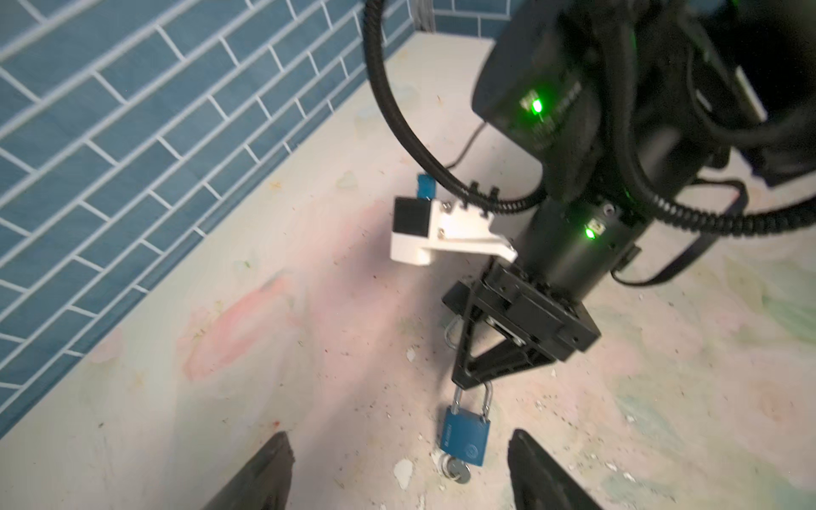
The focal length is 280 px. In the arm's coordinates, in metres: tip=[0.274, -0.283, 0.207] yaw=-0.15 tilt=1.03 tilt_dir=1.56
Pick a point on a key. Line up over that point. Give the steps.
Key: at (457, 470)
Going straight down, the gripper lands at: (441, 459)
Error right in the picture ≈ 0.013 m
Error up in the picture ≈ -0.008 m
Picture right, in the arm's axes = (cos(yaw), sin(yaw)) = (cos(-0.15), sin(-0.15)) = (0.989, -0.149)
Picture up, in the arm's axes = (-sin(yaw), cos(yaw)) = (0.149, 0.989)
Move = error right * picture right + error up * picture up = 0.013 * (0.989, -0.149) + (-0.008) * (0.149, 0.989) = (0.012, -0.010) m
Target = tip + move = (0.274, -0.283) + (0.012, -0.010) = (0.286, -0.293) m
Distance to move = sqrt(0.012^2 + (-0.010)^2) = 0.016 m
Lined up already (within 0.02 m)? 0.016 < 0.02, so yes
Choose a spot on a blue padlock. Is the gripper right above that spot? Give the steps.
Blue padlock: at (466, 437)
Going straight down, the gripper lands at: (441, 459)
Error right in the picture ≈ 0.023 m
Error up in the picture ≈ 0.015 m
Picture right, in the arm's axes = (cos(yaw), sin(yaw)) = (cos(-0.15), sin(-0.15)) = (0.989, -0.149)
Picture up, in the arm's axes = (-sin(yaw), cos(yaw)) = (0.149, 0.989)
Move = error right * picture right + error up * picture up = 0.023 * (0.989, -0.149) + 0.015 * (0.149, 0.989) = (0.025, 0.011) m
Target = tip + move = (0.274, -0.283) + (0.025, 0.011) = (0.299, -0.272) m
Distance to move = sqrt(0.025^2 + 0.011^2) = 0.027 m
Lined up (within 0.02 m)? 0.027 >= 0.02, so no
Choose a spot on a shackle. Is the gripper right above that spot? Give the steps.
Shackle: at (488, 400)
Going straight down, the gripper lands at: (441, 459)
Error right in the picture ≈ 0.046 m
Error up in the picture ≈ 0.041 m
Picture right, in the arm's axes = (cos(yaw), sin(yaw)) = (cos(-0.15), sin(-0.15)) = (0.989, -0.149)
Picture up, in the arm's axes = (-sin(yaw), cos(yaw)) = (0.149, 0.989)
Move = error right * picture right + error up * picture up = 0.046 * (0.989, -0.149) + 0.041 * (0.149, 0.989) = (0.052, 0.034) m
Target = tip + move = (0.274, -0.283) + (0.052, 0.034) = (0.326, -0.249) m
Distance to move = sqrt(0.052^2 + 0.034^2) = 0.062 m
Lined up (within 0.02 m)? 0.062 >= 0.02, so no
